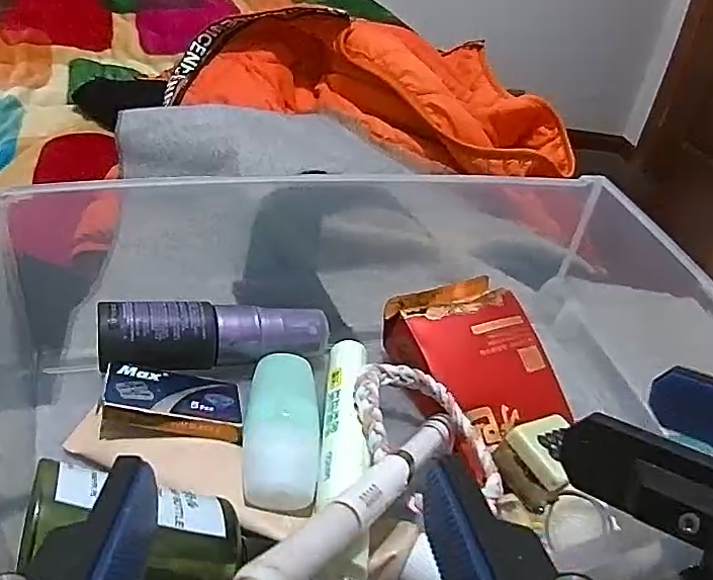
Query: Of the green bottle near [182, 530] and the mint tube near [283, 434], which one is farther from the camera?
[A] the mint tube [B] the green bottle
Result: [A] the mint tube
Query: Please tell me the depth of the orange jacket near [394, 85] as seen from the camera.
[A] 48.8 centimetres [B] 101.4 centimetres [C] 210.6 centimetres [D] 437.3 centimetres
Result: [A] 48.8 centimetres
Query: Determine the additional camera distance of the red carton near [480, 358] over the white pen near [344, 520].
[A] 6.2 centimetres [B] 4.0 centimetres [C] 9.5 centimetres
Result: [C] 9.5 centimetres
